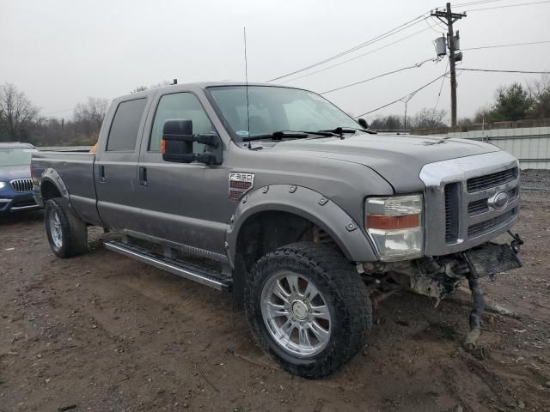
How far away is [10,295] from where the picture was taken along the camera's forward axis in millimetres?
4805

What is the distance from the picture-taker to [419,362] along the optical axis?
3.07m

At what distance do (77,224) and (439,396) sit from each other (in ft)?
16.1

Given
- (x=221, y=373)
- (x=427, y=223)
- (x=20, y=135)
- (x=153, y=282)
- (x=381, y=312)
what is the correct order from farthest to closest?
(x=20, y=135), (x=153, y=282), (x=381, y=312), (x=221, y=373), (x=427, y=223)

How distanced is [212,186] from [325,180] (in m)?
1.09

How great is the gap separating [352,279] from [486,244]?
117 centimetres

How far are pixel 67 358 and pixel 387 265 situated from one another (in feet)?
8.16

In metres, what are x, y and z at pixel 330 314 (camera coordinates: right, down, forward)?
(0.34, 0.67, 2.71)

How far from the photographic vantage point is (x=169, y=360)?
3268mm

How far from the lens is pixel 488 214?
291 centimetres

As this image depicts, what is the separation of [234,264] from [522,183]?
10249 mm

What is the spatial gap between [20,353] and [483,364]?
136 inches

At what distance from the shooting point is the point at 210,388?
2.89 meters

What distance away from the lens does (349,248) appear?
2598mm

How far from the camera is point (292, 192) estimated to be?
2.87 m

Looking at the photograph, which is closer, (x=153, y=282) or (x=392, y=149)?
(x=392, y=149)

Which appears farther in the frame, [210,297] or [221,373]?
[210,297]

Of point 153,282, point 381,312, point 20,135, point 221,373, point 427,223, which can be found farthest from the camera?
point 20,135

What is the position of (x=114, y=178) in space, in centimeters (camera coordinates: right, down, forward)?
(-169, -29, 465)

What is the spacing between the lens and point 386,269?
2.76 meters

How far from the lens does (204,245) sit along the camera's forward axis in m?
3.69

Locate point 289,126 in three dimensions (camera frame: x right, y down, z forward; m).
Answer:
(0.12, -0.69, 3.85)

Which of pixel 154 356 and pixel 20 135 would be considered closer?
pixel 154 356
